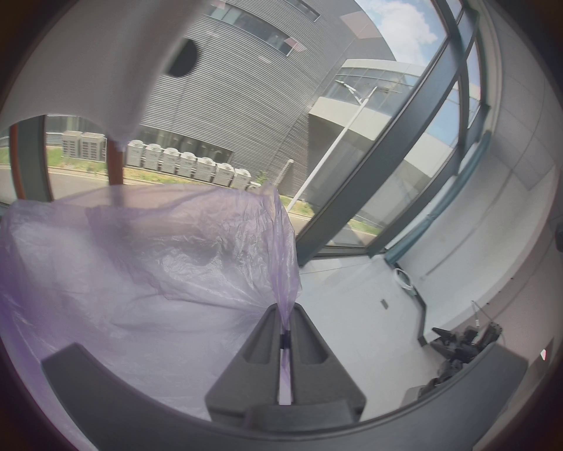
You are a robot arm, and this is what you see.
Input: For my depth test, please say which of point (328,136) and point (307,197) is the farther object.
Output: point (307,197)
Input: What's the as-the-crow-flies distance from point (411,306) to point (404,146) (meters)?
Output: 2.378 metres
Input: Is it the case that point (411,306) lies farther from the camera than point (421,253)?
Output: no
